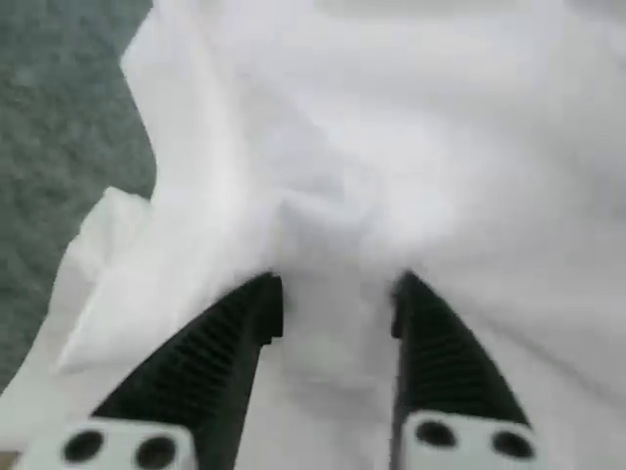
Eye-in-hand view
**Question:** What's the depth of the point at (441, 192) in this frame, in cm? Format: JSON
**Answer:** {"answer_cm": 12.6}

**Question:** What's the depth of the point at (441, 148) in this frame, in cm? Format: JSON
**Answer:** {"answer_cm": 12.4}

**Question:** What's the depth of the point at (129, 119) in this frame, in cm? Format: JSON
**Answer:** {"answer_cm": 12.5}

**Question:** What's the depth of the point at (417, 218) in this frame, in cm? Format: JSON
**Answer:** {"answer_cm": 12.6}

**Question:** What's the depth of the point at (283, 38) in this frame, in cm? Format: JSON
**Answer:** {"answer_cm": 11.5}

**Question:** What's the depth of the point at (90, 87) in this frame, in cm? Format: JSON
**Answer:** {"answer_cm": 12.2}

